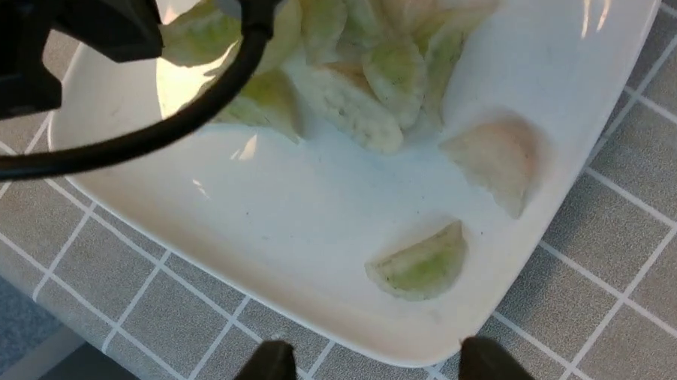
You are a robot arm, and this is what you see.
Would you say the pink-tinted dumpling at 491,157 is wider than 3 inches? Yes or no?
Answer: no
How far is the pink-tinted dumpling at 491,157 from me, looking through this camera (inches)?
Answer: 12
